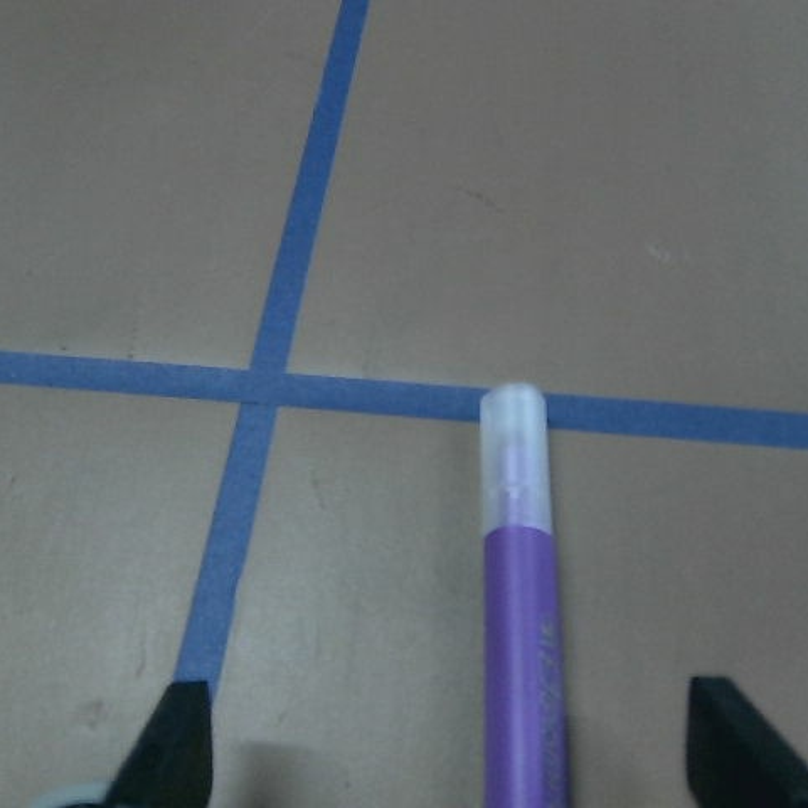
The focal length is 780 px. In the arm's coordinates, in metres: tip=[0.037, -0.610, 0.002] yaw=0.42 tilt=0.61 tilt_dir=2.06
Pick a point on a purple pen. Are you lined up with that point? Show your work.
Purple pen: pixel (526, 691)
Spot straight below the gripper: (453, 689)
Gap right in the picture ≈ 0.014 m
Gap up in the picture ≈ -0.003 m
Picture right, in the arm's axes = (cos(yaw), sin(yaw)) = (cos(0.42), sin(0.42)) = (0.913, 0.408)
Picture up, in the arm's axes = (-sin(yaw), cos(yaw)) = (-0.408, 0.913)
Move = gap right × picture right + gap up × picture up = 0.014 × (0.913, 0.408) + (-0.003) × (-0.408, 0.913) = (0.014, 0.003) m
Goal = tip + move = (0.037, -0.610) + (0.014, 0.003) = (0.051, -0.607) m
Length of the move = √(0.014² + 0.003²) = 0.014 m
Lined up (within 0.02 m)? 0.014 < 0.02, so yes
